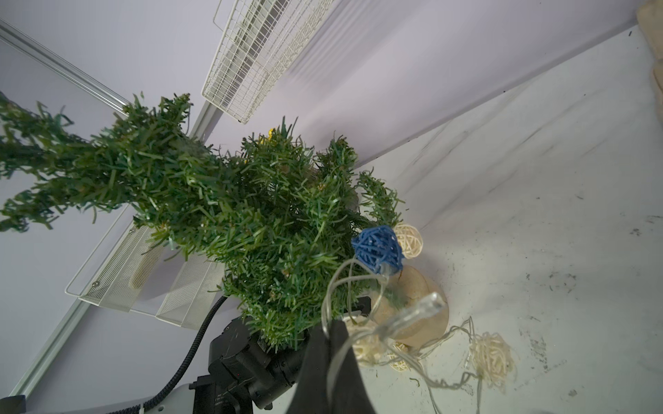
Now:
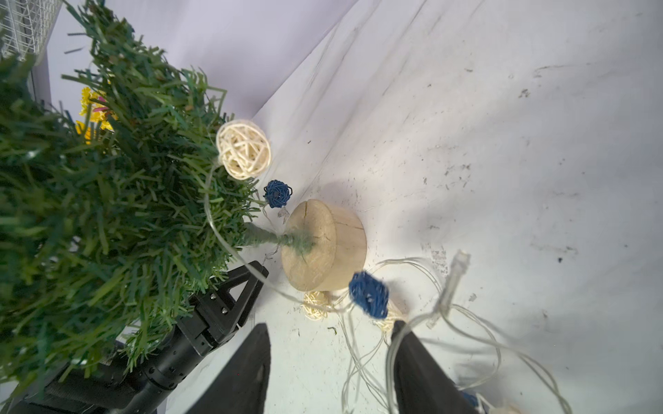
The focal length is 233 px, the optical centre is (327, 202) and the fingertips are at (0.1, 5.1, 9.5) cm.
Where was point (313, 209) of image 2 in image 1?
[409, 274]
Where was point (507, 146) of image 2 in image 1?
[615, 270]
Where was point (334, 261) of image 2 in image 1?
[423, 322]
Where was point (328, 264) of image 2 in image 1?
[418, 323]
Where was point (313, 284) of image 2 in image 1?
[402, 335]
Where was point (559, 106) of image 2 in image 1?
out of view
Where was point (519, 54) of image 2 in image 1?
[632, 198]
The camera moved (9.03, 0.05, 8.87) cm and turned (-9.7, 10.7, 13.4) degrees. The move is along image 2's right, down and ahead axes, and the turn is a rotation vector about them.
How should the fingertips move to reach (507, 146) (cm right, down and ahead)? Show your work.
Match in image 1: (615, 270)
Lens distortion: small, but non-square pixels can throw off triangulation
Depth ≈ 18.6 cm
Right of the camera ≈ 14.4 cm
Down from the camera ≈ -4.2 cm
From the fingertips = (right, down, depth) − fingertips = (14.4, -4.2, 18.6) − (0.1, 5.1, 9.5) = (14.3, -9.3, 9.1) cm
Between the fingers? no
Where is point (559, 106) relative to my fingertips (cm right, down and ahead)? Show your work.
Match in image 1: out of view, so can't triangulate
Depth ≈ 16.8 cm
Right of the camera ≈ 16.8 cm
Down from the camera ≈ -6.5 cm
From the fingertips = (right, down, depth) − fingertips = (16.8, -6.5, 16.8) − (0.1, 5.1, 9.5) = (16.7, -11.6, 7.3) cm
Between the fingers? no
